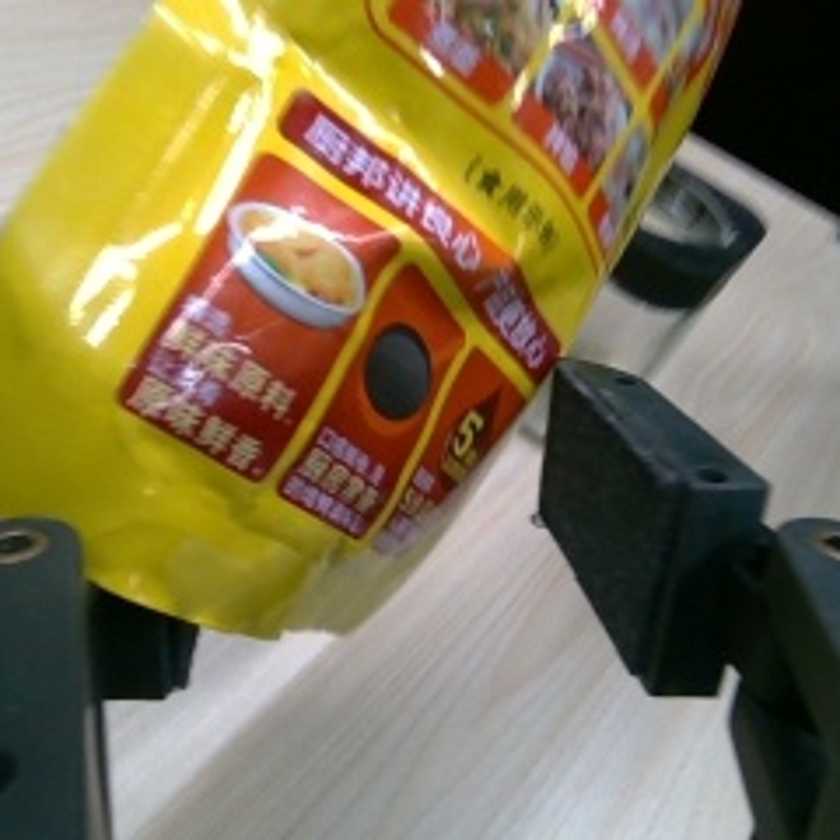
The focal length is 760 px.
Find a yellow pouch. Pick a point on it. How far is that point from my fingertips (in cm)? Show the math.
Where the fingertips would meet: at (406, 434), depth: about 11.2 cm
Yellow pouch: at (299, 334), depth: about 8.2 cm
Ahead = object depth - fingertip depth = 8.2 - 11.2 = -3.0 cm
Right of the fingertips: about -1.4 cm
Down from the fingertips: about -1.1 cm
Distance = sqrt(ahead^2 + right^2 + down^2) = sqrt((-3.0)^2 + (-1.4)^2 + (-1.1)^2) = 3.5 cm
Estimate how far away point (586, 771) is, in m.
0.192
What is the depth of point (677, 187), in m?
0.259
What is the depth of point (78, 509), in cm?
8.1
